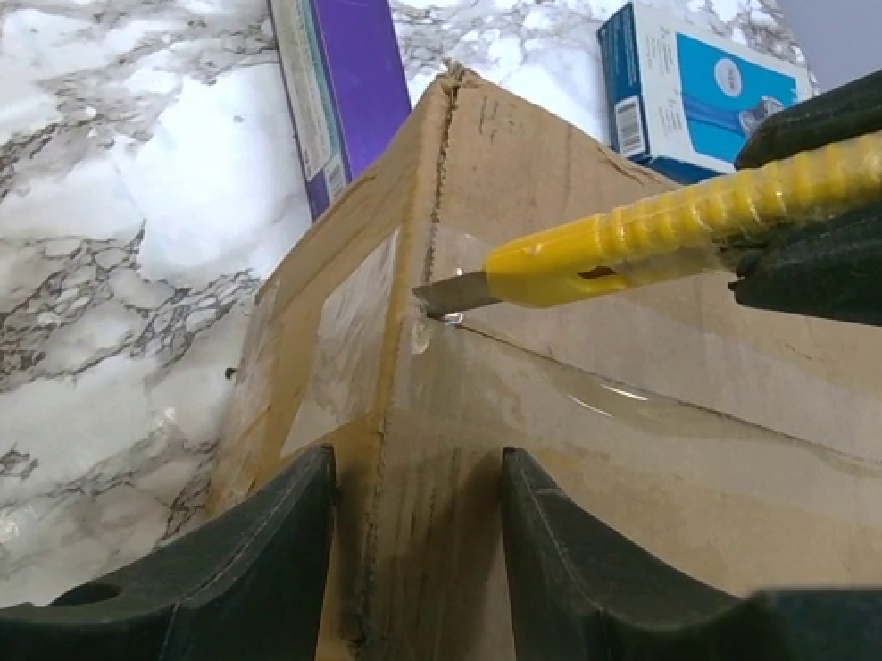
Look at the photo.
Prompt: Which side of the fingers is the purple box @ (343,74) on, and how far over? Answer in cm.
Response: left by 3.9

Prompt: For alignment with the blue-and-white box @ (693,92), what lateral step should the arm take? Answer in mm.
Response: right by 175

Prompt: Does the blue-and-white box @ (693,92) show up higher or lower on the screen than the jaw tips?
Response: higher

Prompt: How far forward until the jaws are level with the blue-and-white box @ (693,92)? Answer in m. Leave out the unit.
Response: 0.371

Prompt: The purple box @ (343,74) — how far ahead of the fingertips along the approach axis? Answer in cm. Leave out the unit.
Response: 22.3

